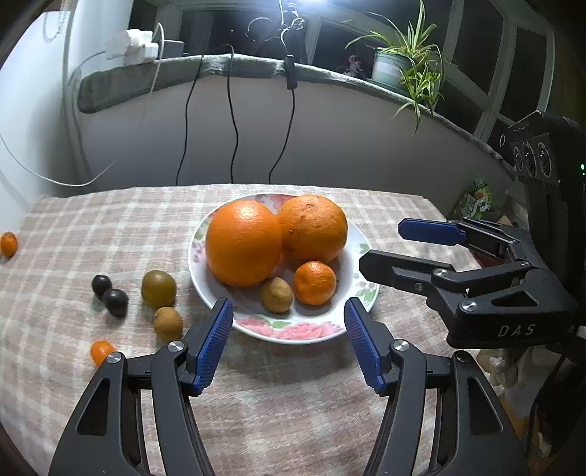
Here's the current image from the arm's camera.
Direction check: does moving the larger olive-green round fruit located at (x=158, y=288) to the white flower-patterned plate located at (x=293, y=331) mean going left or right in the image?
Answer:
right
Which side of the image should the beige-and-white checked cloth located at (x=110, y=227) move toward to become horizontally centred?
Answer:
right
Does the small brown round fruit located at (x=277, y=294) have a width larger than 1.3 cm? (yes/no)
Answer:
Yes.
